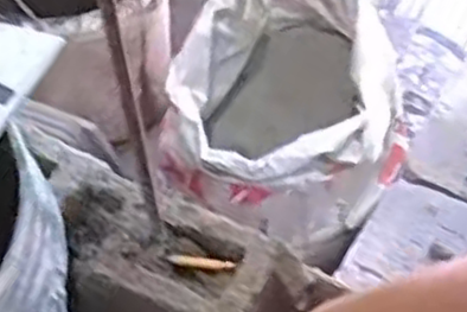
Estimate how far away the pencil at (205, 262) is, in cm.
69.6
